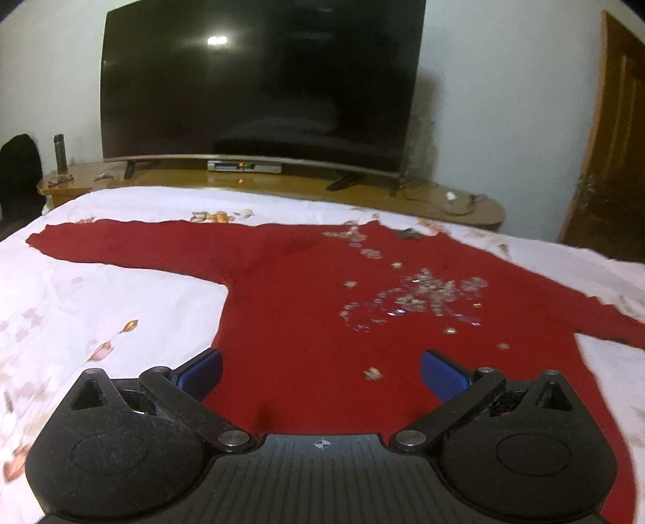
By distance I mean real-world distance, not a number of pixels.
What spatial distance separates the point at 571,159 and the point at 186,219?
1606 millimetres

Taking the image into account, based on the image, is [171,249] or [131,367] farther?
[171,249]

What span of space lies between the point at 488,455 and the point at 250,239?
387mm

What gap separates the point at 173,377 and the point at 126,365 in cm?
16.6

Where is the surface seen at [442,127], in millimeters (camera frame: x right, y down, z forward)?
(483, -614, 1062)

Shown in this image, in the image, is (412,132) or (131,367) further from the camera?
(412,132)

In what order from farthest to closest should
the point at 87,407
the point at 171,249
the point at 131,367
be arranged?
1. the point at 171,249
2. the point at 131,367
3. the point at 87,407

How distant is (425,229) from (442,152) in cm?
78.3

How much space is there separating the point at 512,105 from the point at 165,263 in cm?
137.6

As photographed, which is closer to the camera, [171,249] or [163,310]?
[163,310]

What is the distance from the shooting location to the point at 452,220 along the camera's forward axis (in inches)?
33.36

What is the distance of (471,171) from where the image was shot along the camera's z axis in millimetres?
1142

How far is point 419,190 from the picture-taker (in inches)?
41.00

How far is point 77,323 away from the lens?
0.23m

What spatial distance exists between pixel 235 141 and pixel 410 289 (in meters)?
0.82

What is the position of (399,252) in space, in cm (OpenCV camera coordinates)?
(11.0, -3.8, 43.4)

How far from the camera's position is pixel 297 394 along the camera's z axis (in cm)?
21.5

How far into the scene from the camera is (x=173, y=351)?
237mm

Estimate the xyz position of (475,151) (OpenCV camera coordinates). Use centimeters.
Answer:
(64.5, -54.0, 109.5)

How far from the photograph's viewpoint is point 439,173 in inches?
45.93

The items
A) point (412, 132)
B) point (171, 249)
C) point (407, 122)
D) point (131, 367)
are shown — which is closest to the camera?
point (131, 367)

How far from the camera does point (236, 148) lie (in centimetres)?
92.0

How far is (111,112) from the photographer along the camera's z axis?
813mm
